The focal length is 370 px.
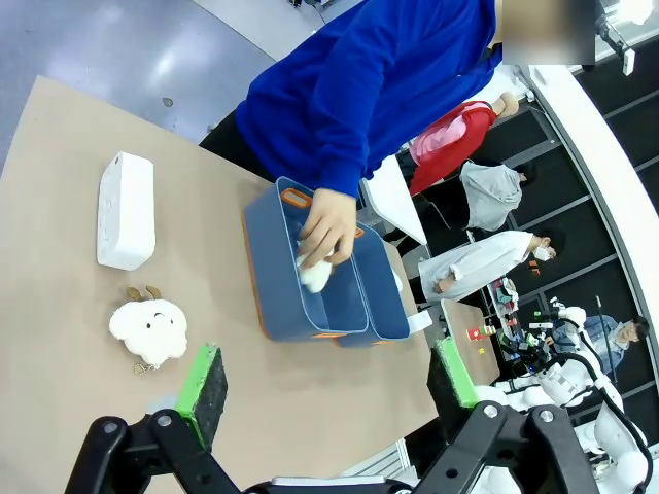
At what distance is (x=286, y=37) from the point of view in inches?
113.44

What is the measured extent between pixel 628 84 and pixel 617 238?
210.8cm

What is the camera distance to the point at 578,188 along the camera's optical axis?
400.0 cm

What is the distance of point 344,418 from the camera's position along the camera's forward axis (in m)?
0.662

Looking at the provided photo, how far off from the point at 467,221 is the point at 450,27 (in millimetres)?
3109

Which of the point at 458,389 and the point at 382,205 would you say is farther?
the point at 382,205

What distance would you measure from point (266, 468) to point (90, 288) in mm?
334

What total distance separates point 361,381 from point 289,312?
295mm

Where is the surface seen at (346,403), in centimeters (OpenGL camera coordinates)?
(1.9, -26.6, -68.5)

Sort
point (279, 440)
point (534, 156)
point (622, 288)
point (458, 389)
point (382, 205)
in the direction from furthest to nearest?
point (534, 156) → point (622, 288) → point (382, 205) → point (279, 440) → point (458, 389)

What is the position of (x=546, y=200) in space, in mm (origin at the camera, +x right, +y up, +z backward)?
(2757, 876, -4312)

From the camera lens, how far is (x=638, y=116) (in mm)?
3248

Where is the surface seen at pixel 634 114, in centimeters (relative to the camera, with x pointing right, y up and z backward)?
(373.3, 190.4, -328.4)

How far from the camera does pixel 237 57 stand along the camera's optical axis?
2349mm

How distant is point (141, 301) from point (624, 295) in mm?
4636

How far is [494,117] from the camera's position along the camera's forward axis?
247.2 cm

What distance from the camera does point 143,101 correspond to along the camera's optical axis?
146.6cm

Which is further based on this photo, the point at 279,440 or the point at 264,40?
the point at 264,40

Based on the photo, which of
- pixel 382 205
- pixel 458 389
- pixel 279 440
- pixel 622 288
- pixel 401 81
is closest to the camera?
pixel 458 389

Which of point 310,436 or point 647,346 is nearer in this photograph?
point 310,436

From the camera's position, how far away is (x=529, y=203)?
448.9 centimetres

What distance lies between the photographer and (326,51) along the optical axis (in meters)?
0.641

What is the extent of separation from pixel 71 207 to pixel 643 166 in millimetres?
4998
